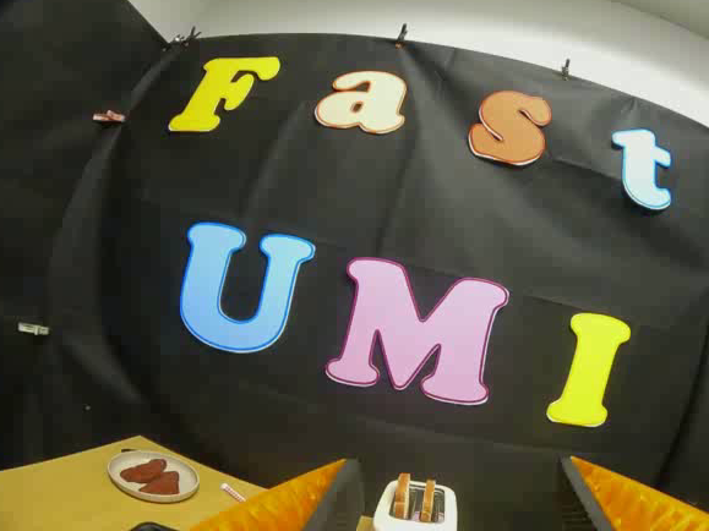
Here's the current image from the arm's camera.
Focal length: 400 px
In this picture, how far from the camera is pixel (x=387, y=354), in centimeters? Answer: ~79.1 cm
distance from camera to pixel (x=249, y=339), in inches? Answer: ~33.7 in
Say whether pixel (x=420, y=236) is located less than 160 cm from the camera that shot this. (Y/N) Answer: Y
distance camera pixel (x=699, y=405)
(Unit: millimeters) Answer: ~629 mm
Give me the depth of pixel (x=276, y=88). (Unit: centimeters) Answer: ~102.3 cm
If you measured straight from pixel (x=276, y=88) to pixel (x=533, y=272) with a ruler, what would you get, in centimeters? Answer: ~88.5 cm
